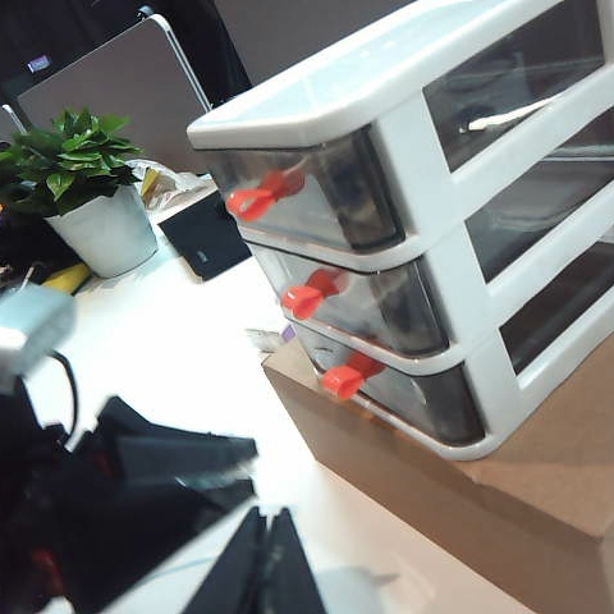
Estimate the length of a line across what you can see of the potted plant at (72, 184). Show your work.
True size ≈ 20.3 cm
Edges: (51, 227), (105, 117)
Size in pixels = √((105 − 51)² + (227 − 117)²) = 123 px
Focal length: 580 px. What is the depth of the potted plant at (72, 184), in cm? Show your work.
Depth = focal length × true size ÷ size in pixels = 580 × 20.3 ÷ 123 = 95.7 cm
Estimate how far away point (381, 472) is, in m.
0.32
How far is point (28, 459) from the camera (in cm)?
26.2
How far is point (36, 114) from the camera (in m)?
1.98
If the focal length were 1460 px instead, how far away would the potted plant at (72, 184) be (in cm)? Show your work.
Depth = focal length × true size ÷ size in pixels = 1460 × 20.3 ÷ 123 = 241.0 cm
